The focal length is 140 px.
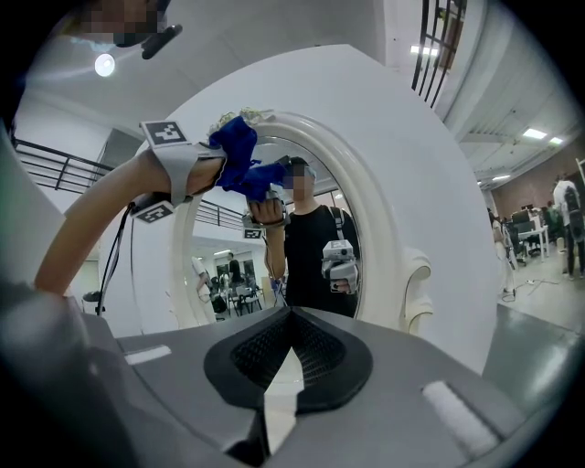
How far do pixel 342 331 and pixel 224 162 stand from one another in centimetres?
26.3

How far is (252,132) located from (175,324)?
0.59 m

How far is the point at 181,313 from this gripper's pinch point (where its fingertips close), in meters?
0.41

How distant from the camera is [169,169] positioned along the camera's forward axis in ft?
0.41

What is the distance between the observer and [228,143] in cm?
20.1

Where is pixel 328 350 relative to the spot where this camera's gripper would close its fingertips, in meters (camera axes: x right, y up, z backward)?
(0.027, -0.010, 0.044)

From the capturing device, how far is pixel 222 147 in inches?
8.01

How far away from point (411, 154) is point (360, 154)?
0.10 meters

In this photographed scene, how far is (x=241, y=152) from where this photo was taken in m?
0.22

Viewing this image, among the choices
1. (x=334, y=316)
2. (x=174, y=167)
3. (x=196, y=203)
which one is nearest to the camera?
(x=334, y=316)

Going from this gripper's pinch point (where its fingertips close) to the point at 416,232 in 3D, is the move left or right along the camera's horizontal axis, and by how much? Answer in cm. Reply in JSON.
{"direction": "right", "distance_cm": 17.0}

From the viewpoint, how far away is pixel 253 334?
6.3cm

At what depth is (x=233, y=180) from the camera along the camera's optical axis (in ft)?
0.83

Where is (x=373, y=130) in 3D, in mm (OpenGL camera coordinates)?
(145, 189, -190)

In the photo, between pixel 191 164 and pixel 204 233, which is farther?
pixel 204 233

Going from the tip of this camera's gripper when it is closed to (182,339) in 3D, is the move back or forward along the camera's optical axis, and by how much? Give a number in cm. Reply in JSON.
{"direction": "back", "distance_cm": 6.0}

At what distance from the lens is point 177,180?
0.14 meters

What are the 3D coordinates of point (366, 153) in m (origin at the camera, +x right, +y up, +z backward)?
(0.113, 0.127, -0.179)

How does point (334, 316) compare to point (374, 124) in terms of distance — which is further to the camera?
point (374, 124)

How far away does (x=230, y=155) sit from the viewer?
212mm

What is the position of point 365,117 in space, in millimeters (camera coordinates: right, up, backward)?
(141, 229, -199)

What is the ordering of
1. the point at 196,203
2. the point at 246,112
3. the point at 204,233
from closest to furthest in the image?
the point at 246,112, the point at 196,203, the point at 204,233

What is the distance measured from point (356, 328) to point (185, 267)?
44.7cm

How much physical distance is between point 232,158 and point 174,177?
0.11m

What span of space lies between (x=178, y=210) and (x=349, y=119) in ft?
1.60

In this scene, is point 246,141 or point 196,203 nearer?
point 246,141

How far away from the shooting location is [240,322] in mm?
75
